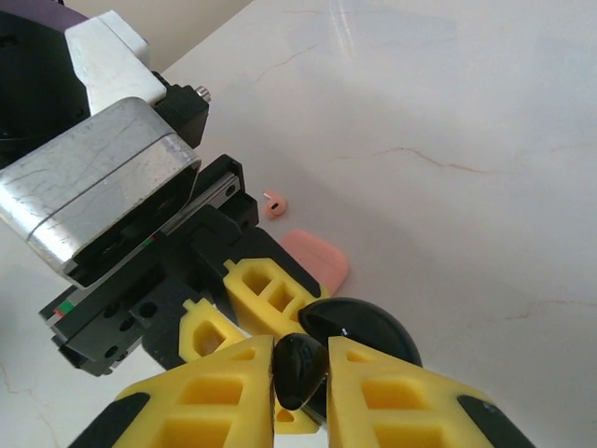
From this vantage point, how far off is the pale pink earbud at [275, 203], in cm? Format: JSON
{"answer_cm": 31.0}

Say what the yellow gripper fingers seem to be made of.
plastic

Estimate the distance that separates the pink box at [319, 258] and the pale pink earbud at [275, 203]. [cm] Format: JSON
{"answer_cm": 7.4}

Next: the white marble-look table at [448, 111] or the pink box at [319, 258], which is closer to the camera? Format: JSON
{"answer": "pink box"}

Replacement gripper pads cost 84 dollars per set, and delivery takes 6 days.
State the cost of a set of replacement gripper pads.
84 dollars

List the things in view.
A robot arm with a black and yellow gripper, a silver camera, a shiny black rounded object, a pink earbud and a pink rounded case on a white veined tabletop.

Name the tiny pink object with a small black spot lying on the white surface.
an earbud

